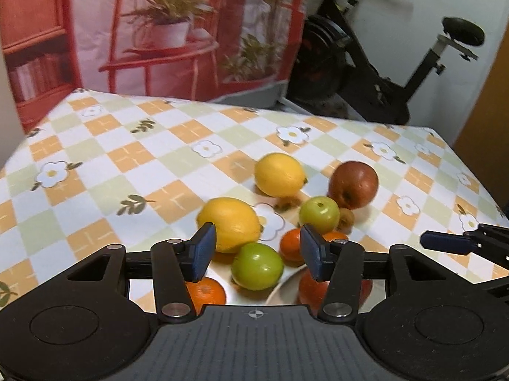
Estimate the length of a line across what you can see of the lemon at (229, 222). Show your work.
True span ≈ 5.5 cm
Opposite edges: (212, 199), (245, 244)
Apparent span = √((245 - 212)² + (244 - 199)²) = 56 px
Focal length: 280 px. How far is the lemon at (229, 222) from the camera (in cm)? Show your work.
Distance from the camera = focal length · true span / apparent span = 280 · 5.5 / 56 = 27.5 cm
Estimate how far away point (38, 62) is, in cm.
52.1
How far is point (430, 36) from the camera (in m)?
1.10
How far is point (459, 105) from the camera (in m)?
1.14
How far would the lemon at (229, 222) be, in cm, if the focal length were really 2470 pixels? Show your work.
Distance from the camera = focal length · true span / apparent span = 2470 · 5.5 / 56 = 242.6 cm
